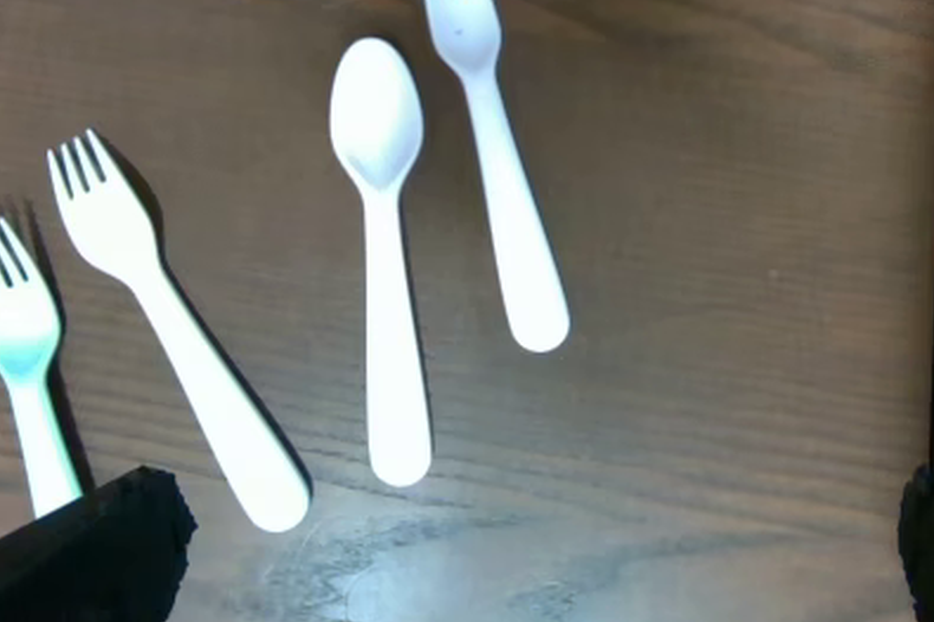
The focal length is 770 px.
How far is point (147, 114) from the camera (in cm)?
27.9
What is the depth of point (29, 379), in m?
0.267
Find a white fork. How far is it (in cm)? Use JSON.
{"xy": [459, 1], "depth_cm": 28.6}
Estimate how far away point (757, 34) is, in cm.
30.0
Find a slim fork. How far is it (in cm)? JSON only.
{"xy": [13, 296], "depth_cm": 26.8}
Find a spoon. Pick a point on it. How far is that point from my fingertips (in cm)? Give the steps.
Where the fingertips would meet: pixel (528, 514), depth ≈ 9.5 cm
Spoon: pixel (374, 98), depth ≈ 27.8 cm
Ahead = object depth − fingertip depth = 27.8 − 9.5 = 18.3 cm
Right of the fingertips ≈ -5.7 cm
Down from the fingertips ≈ -8.6 cm
Straight-line distance = √(ahead² + right² + down²) = √(18.3² + (-5.7)² + (-8.6)²) = 21.0 cm
